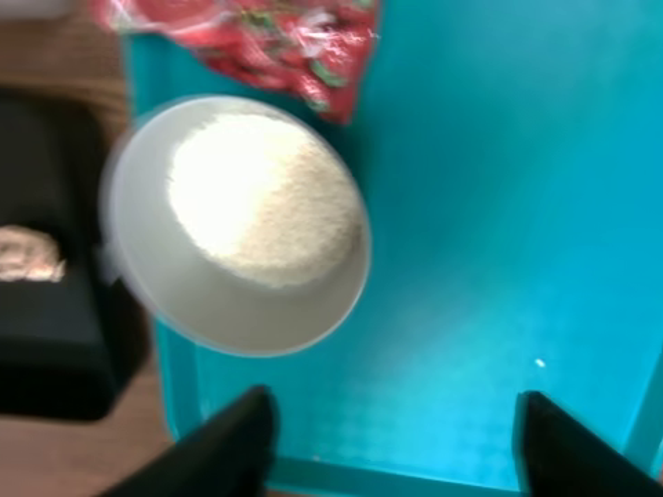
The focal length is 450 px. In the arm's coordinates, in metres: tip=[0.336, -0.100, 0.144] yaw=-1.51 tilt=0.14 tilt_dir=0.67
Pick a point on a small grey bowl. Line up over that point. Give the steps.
Small grey bowl: pixel (247, 319)
Spot straight below the gripper: (419, 219)
Gap right in the picture ≈ -0.087 m
Gap up in the picture ≈ -0.050 m
Picture right, in the arm's axes = (cos(yaw), sin(yaw)) = (cos(-1.51), sin(-1.51)) = (0.061, -0.998)
Picture up, in the arm's axes = (-sin(yaw), cos(yaw)) = (0.998, 0.061)
Move = gap right * picture right + gap up * picture up = -0.087 * (0.061, -0.998) + (-0.050) * (0.998, 0.061) = (-0.055, 0.084) m
Target = tip + move = (0.336, -0.100) + (-0.055, 0.084) = (0.281, -0.016) m
Distance to move = sqrt((-0.055)^2 + 0.084^2) = 0.100 m
Lined up to begin with (within 0.02 m)? 0.100 >= 0.02, so no
